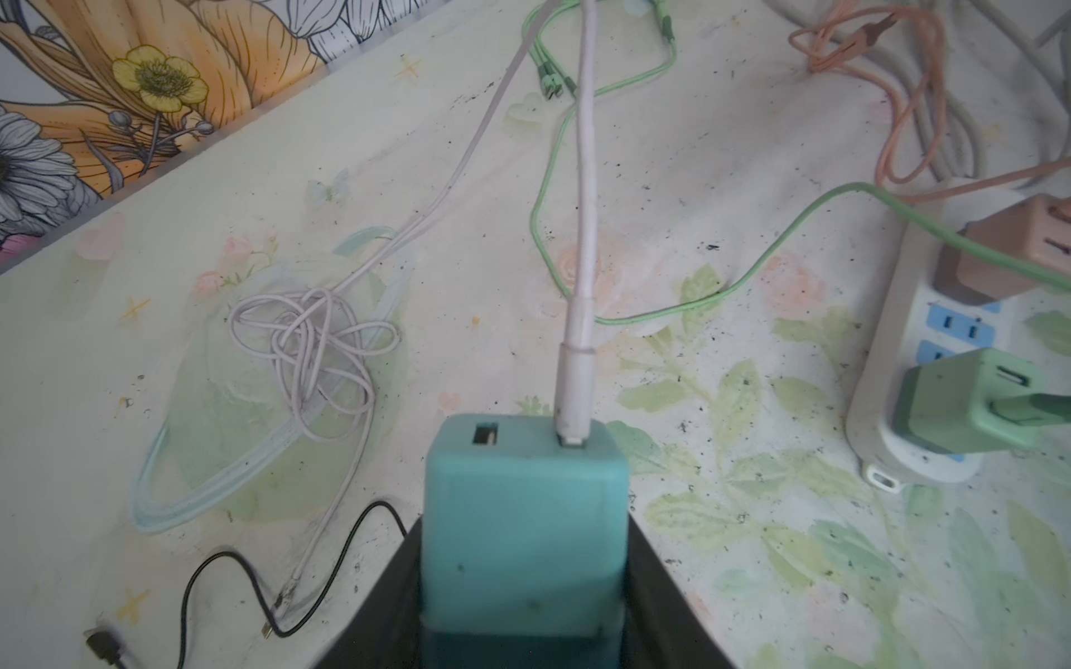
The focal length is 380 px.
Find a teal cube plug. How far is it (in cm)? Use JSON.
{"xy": [946, 419], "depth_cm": 18.1}
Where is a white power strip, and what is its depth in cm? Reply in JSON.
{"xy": [927, 326], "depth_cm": 22.4}
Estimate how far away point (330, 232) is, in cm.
33.1
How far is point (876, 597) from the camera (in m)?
0.21
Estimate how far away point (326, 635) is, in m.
0.24
